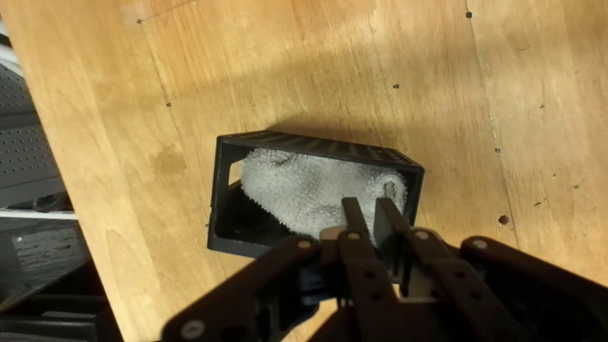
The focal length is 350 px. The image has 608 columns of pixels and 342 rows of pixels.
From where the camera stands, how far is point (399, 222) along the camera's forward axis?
13.6 cm

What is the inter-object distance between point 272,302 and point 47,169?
1228 millimetres

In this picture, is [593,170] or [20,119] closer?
[593,170]

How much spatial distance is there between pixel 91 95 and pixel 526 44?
0.434m

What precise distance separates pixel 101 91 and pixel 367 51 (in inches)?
11.03

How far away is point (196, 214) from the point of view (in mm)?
382

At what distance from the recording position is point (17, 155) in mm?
960

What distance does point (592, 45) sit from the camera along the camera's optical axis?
31.0 centimetres

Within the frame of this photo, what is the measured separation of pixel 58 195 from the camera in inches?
51.14

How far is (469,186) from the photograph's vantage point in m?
0.342

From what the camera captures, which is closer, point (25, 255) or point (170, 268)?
point (170, 268)

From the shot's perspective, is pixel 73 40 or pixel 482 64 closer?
pixel 482 64

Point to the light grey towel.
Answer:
(304,185)

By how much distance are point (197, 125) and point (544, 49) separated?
0.339 m

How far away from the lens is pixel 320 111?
348 mm

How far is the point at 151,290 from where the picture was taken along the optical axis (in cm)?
40.5

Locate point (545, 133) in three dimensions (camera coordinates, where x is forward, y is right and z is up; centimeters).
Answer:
(32.6, 22.4, 3.7)

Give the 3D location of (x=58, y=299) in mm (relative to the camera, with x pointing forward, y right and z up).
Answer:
(1034, -732, -377)
